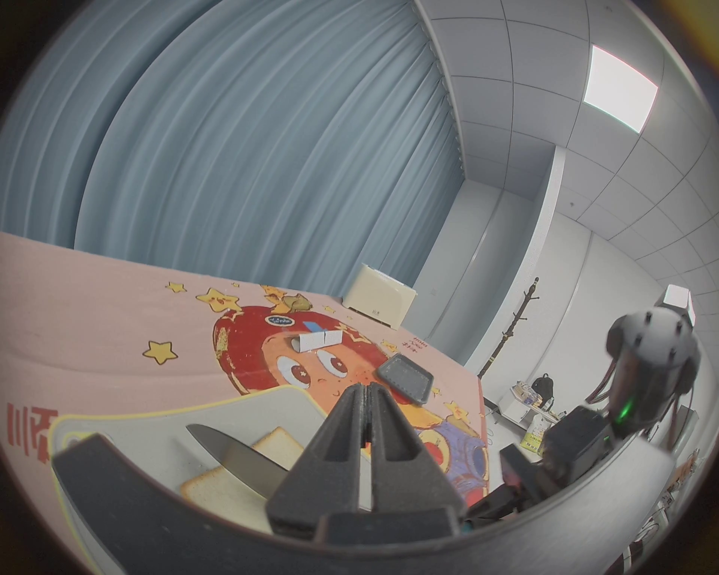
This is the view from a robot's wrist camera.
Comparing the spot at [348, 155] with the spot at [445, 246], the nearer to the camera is the spot at [348, 155].
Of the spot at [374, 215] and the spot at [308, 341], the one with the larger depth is the spot at [374, 215].
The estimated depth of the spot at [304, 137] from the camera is 806 millimeters.
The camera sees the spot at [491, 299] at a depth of 2379 millimeters.
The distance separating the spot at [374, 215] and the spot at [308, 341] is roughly 1380 millimeters.
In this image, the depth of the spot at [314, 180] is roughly 996 millimeters.
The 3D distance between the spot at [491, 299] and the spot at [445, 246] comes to 1036 millimeters.
